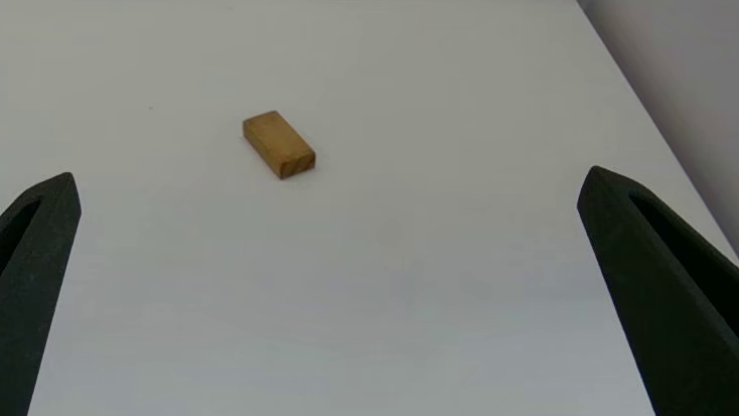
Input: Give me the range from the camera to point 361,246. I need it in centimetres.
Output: 41.2
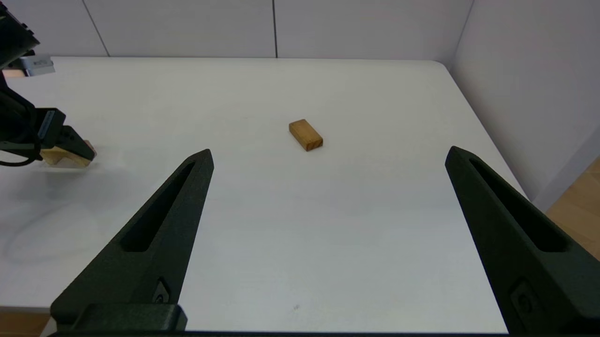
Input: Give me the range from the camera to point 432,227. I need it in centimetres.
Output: 35.4
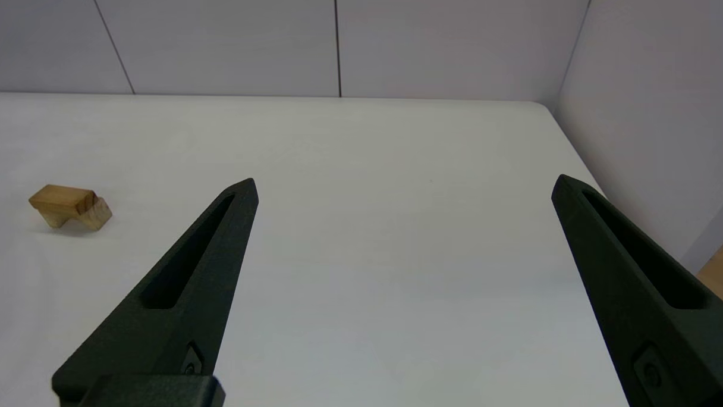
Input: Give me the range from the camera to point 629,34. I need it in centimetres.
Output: 46.6
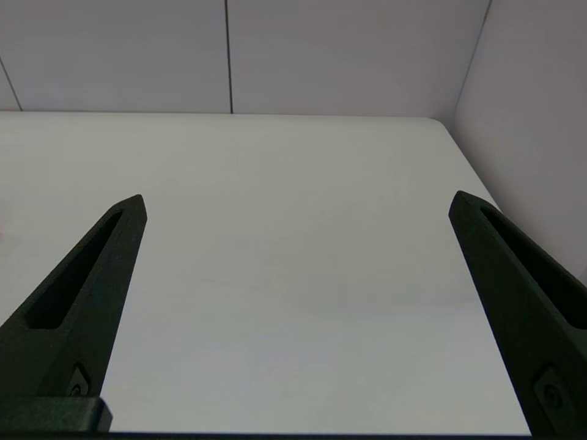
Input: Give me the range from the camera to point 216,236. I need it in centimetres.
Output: 44.1
